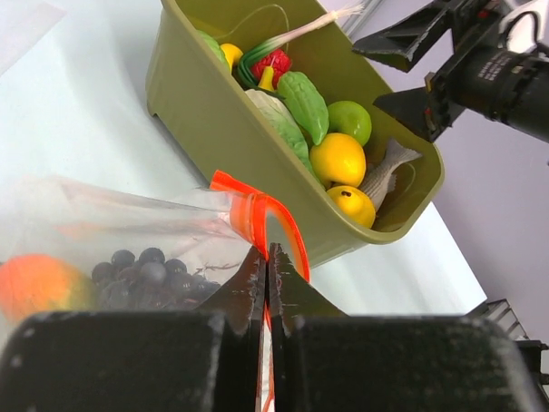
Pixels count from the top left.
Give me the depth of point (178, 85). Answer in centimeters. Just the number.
38.9
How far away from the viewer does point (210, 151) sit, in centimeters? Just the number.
42.2
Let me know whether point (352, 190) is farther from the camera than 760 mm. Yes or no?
No
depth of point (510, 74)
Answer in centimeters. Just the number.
29.6
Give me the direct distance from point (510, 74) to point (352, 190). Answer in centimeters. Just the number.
18.9
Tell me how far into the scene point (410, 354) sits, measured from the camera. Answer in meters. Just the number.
0.032
